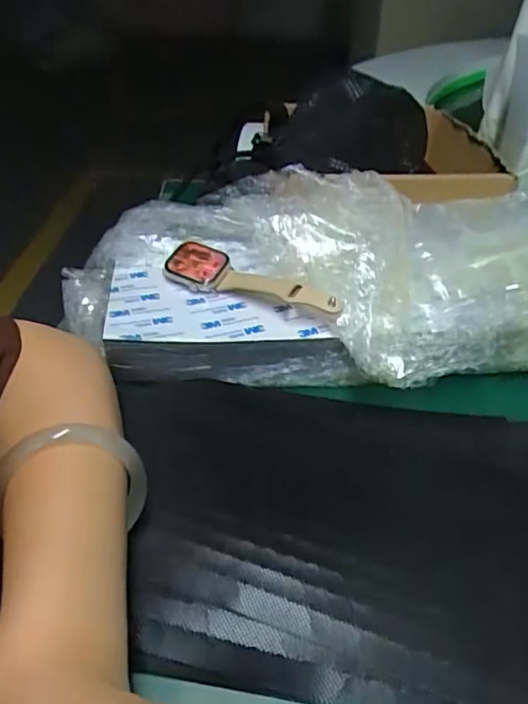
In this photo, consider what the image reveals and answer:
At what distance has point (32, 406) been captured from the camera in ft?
0.818

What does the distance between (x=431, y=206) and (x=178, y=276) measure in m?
0.202

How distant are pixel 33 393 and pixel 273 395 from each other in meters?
0.147

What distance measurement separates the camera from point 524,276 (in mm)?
356

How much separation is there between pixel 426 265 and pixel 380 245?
1.60 inches

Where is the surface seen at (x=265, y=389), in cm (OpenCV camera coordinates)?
(0.1, 2.4, 34.9)

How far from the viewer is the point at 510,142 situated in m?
0.523

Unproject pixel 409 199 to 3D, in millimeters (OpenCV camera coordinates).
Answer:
(110, -116, 406)

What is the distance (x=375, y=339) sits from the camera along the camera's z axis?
324 millimetres

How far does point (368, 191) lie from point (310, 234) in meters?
0.059

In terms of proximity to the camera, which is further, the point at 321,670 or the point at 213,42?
the point at 213,42

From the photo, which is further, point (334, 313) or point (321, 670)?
point (334, 313)

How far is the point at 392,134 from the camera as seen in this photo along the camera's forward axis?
0.494m

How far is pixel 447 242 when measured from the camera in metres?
0.388

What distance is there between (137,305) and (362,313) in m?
0.145

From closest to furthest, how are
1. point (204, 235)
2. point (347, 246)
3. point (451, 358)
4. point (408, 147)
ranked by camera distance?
point (451, 358) → point (347, 246) → point (204, 235) → point (408, 147)

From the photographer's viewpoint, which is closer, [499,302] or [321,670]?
[321,670]

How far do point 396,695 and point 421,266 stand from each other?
0.850 ft

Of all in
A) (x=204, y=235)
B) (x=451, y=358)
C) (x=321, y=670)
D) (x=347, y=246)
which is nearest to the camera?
(x=321, y=670)

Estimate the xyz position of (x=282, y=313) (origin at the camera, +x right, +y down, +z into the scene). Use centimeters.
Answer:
(1.2, -2.6, 35.2)

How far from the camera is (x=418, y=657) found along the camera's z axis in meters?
0.216

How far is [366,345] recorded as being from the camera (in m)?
0.321

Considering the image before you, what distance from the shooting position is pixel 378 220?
36.0cm
